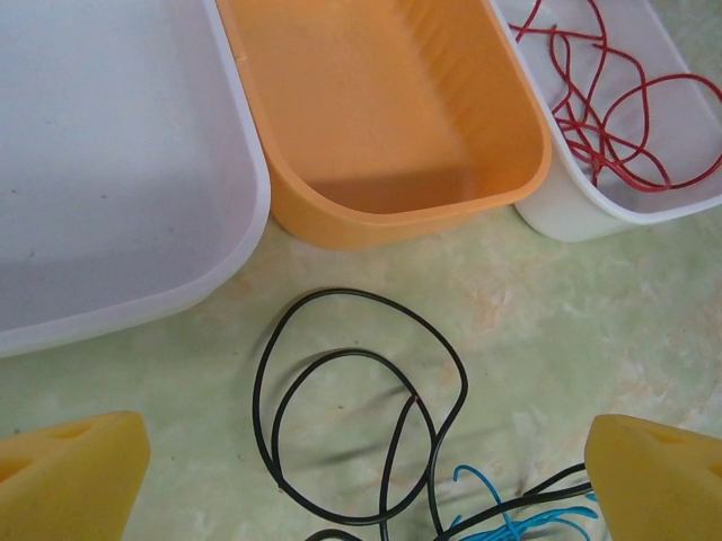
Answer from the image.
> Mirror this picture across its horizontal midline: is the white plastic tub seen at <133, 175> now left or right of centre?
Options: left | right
left
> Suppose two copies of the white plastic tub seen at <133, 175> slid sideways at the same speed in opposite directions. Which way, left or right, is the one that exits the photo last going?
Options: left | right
right
